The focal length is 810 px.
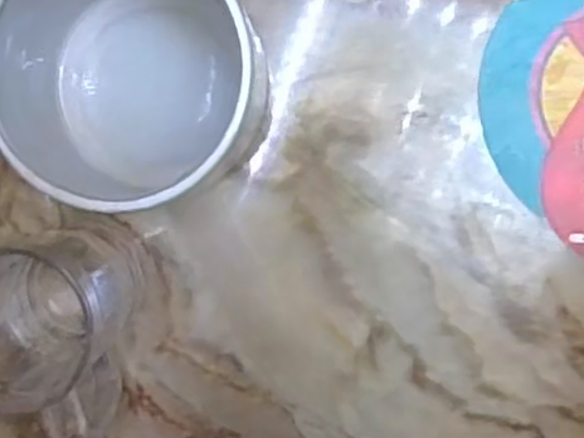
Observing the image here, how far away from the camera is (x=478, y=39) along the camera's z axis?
484 millimetres

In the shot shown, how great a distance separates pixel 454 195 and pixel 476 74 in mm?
72

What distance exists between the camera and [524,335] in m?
0.497

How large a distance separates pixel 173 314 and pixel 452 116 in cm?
20.7

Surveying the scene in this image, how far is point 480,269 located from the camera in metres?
0.495

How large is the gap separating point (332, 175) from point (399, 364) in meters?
0.120

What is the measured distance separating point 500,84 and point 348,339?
0.575ft

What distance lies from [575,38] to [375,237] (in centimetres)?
16.3

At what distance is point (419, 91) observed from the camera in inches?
19.15

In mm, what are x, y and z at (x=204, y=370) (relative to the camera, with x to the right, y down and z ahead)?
(-55, 92, 503)

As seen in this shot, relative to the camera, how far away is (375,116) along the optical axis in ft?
1.597

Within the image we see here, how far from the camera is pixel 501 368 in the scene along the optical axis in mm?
499

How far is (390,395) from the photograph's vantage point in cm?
50.4

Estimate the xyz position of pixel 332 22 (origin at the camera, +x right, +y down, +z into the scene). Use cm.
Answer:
(2.4, -11.8, 48.0)

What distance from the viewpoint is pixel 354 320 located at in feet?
1.640

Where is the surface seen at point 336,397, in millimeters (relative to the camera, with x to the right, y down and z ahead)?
(25, 106, 503)

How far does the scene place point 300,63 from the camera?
478mm

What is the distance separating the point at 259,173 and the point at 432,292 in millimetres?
124
